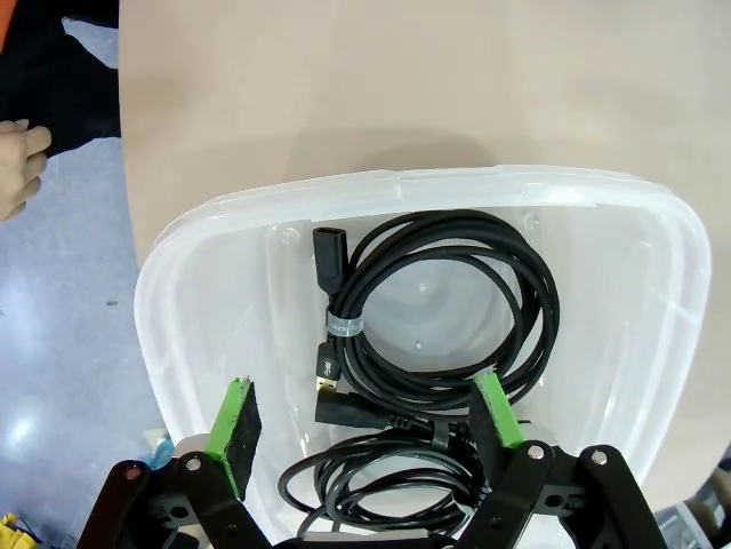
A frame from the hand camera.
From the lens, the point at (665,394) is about 5.8 inches away.
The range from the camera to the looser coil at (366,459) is 9.5 inches.
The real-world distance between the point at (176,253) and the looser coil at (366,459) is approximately 7.2 inches.
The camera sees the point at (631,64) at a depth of 7.6 inches.
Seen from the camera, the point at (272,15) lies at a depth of 7.2 inches.
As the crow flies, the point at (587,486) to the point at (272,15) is 9.5 inches.
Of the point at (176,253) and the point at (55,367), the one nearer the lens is the point at (176,253).
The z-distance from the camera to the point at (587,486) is 3.4 inches.
